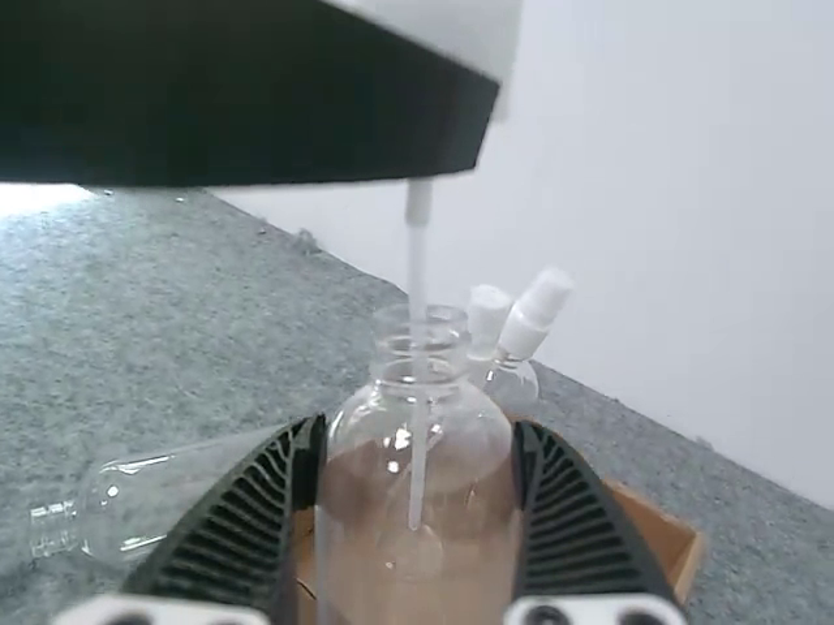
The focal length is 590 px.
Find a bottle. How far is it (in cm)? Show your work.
Pixel: (388, 572)
Opposite edges: (323, 465), (511, 465)
Apparent size = 511 - 323 = 188 px
Physical size ≈ 4.0 cm
Distance from the camera = focal length × physical size / apparent size = 590 × 4.0 / 188 = 12.6 cm
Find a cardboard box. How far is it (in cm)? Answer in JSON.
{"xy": [675, 543], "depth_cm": 27.9}
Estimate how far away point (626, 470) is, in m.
0.402
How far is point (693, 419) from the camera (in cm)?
46.0
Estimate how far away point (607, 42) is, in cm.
42.3
